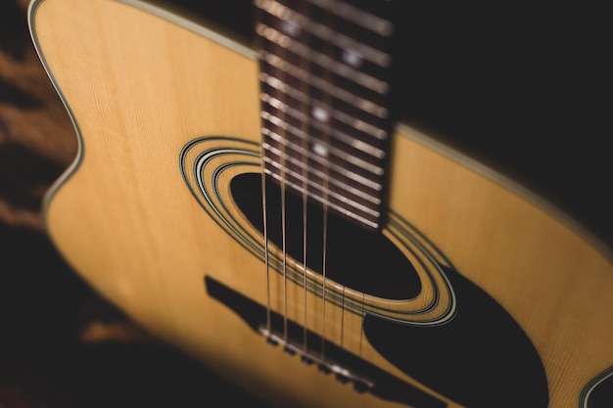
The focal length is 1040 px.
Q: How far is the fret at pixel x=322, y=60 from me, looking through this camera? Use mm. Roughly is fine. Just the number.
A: 374
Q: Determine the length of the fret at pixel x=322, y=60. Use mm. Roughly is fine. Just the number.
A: 52
